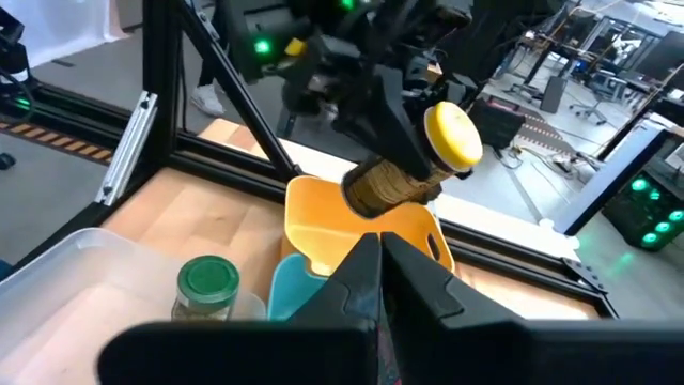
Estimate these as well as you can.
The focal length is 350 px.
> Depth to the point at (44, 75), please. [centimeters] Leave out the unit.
202.5
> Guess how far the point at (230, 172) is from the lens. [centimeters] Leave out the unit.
51.9
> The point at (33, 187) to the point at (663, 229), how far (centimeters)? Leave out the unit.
383.2
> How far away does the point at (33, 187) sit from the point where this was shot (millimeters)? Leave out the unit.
1355
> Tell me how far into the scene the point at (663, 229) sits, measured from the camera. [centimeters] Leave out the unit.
257.1
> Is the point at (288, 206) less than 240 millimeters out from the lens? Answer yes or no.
No
